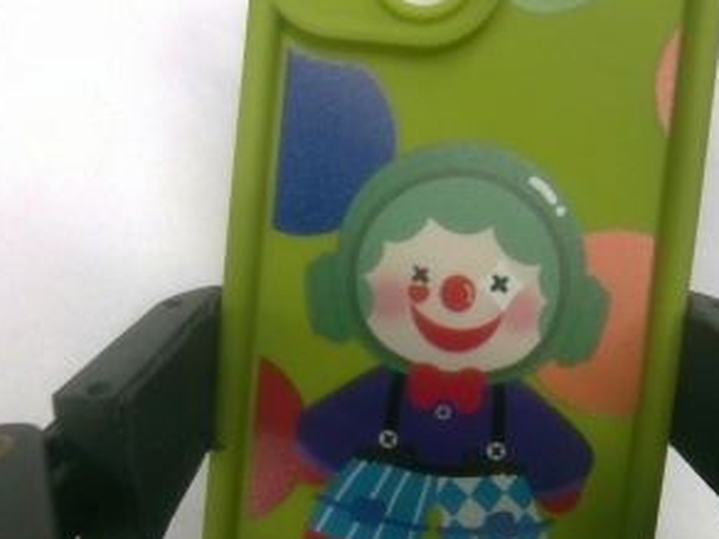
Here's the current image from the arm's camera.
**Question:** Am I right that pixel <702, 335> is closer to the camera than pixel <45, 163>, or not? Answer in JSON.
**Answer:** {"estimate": true}

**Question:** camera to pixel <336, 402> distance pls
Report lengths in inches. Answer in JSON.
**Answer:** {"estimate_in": 3.2}

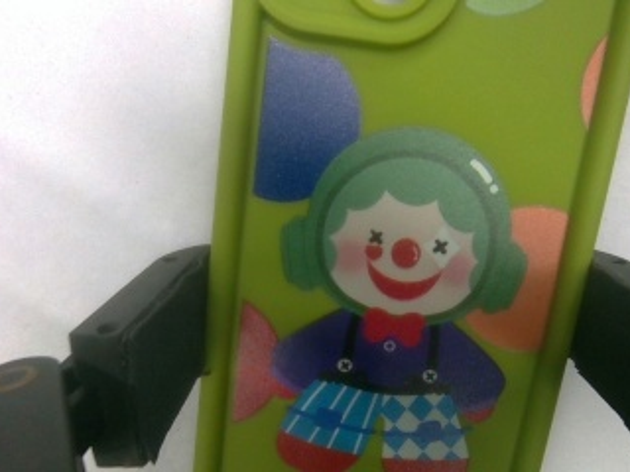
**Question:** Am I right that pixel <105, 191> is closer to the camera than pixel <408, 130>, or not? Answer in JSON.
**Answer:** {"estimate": false}

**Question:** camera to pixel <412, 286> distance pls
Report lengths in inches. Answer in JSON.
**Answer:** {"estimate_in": 3.0}

